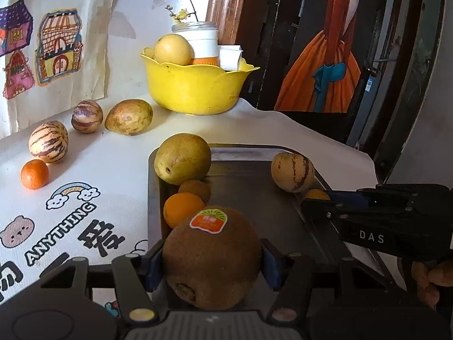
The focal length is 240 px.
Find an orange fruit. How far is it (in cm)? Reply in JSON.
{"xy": [34, 171], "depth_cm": 20.1}
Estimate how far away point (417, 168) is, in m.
0.987
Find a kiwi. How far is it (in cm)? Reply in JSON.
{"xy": [211, 270], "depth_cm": 10.9}
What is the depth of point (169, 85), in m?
0.359
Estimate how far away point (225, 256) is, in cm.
11.1
